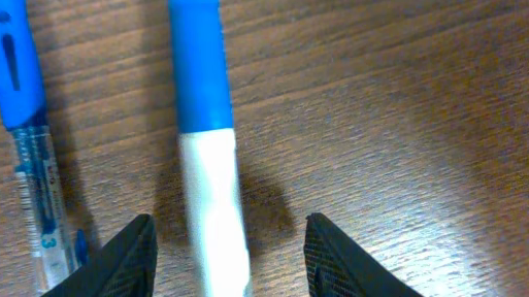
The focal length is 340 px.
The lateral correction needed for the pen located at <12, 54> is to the left.
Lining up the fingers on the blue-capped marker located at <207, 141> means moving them 6mm left and 25mm up.
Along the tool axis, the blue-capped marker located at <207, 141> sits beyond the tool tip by 8mm.
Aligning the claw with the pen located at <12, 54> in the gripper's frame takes 59mm left and 47mm up.
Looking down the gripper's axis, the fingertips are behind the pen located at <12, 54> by 17mm.
